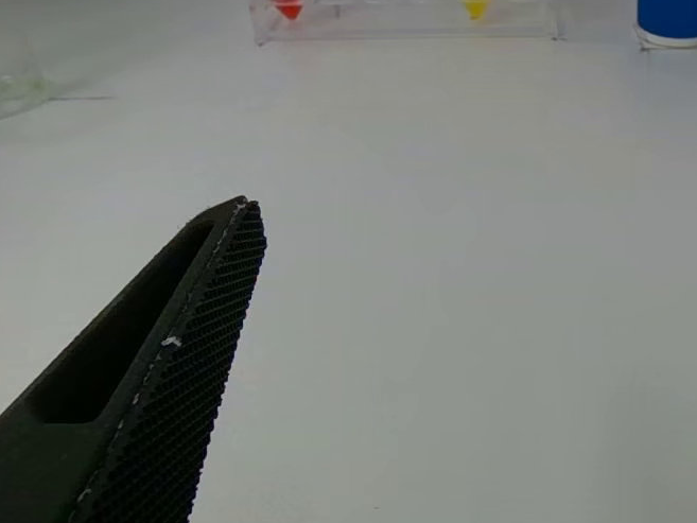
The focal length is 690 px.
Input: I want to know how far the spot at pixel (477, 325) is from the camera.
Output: 0.294 m
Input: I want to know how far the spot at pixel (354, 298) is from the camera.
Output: 0.317 m
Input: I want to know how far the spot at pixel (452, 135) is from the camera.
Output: 0.418 m
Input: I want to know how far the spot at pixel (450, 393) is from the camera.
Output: 0.268 m
